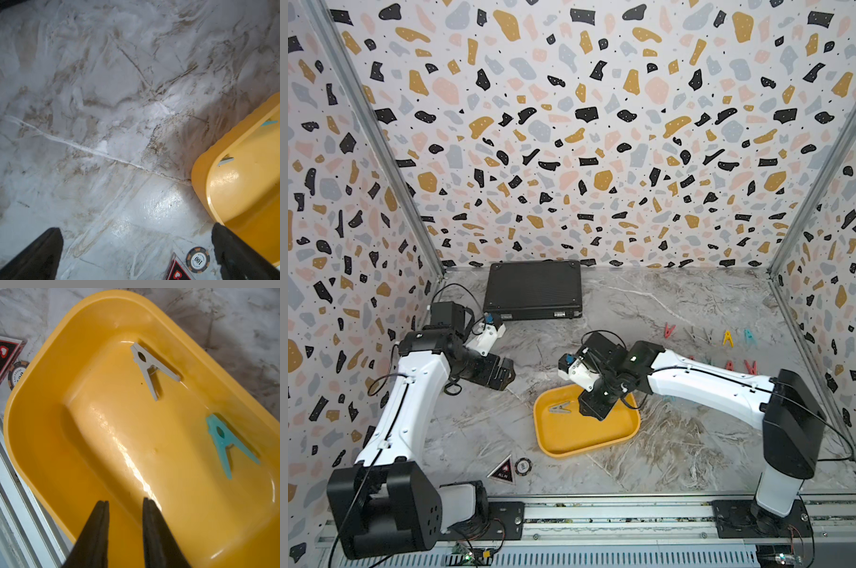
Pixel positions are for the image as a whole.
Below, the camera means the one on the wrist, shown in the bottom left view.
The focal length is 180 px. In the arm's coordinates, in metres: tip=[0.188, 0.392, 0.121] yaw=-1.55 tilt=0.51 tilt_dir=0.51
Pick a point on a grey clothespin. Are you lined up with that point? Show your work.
Grey clothespin: pixel (148, 367)
Where the gripper would land: (151, 455)
Offset right in the picture ~ -0.003 m
Offset up in the picture ~ 0.084 m
Picture right, in the arm's axes = (cos(yaw), sin(yaw)) = (cos(-1.55), sin(-1.55)) = (0.021, -1.000)
Picture up, in the arm's axes = (-sin(yaw), cos(yaw)) = (1.000, 0.021)
Move = offset right * picture right + offset up * picture up = -0.003 * (0.021, -1.000) + 0.084 * (1.000, 0.021) = (0.084, 0.005) m
Target = tip + move = (0.188, 0.392) + (0.084, 0.005) = (0.272, 0.397) m
Distance to move = sqrt(0.084**2 + 0.005**2) = 0.084 m
Lined up (within 0.02 m)? 0.084 >= 0.02, so no
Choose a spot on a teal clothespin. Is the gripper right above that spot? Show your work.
Teal clothespin: pixel (228, 443)
Where the gripper would land: (151, 455)
Offset right in the picture ~ 0.071 m
Offset up in the picture ~ 0.017 m
Picture right, in the arm's axes = (cos(yaw), sin(yaw)) = (cos(-1.55), sin(-1.55)) = (0.021, -1.000)
Picture up, in the arm's axes = (-sin(yaw), cos(yaw)) = (1.000, 0.021)
Move = offset right * picture right + offset up * picture up = 0.071 * (0.021, -1.000) + 0.017 * (1.000, 0.021) = (0.018, -0.071) m
Target = tip + move = (0.188, 0.392) + (0.018, -0.071) = (0.206, 0.321) m
Distance to move = sqrt(0.018**2 + (-0.071)**2) = 0.073 m
Lined up (within 0.02 m)? 0.073 >= 0.02, so no
